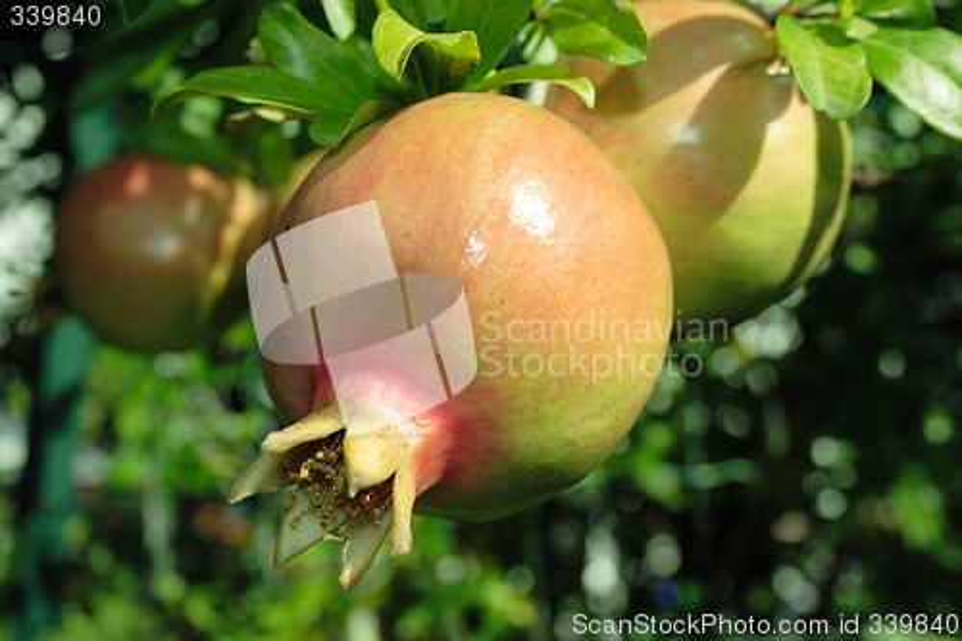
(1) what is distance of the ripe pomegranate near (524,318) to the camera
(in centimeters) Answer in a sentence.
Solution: The depth of the ripe pomegranate near (524,318) is 35.5 cm.
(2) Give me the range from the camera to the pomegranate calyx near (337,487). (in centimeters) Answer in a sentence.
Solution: The pomegranate calyx near (337,487) has a depth from the camera of 36.7 cm.
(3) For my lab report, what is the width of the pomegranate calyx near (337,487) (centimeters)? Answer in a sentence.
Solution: The width across the pomegranate calyx near (337,487) works out to 3.3 cm.
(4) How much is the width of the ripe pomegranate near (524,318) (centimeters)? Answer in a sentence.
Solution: The width across the ripe pomegranate near (524,318) works out to 8.1 cm.
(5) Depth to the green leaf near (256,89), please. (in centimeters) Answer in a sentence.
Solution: The range from the camera to the green leaf near (256,89) is 39.7 cm.
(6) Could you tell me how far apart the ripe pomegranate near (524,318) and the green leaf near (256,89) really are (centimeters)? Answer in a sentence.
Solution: Measured point to point, the ripe pomegranate near (524,318) and the green leaf near (256,89) are 8.7 cm apart.
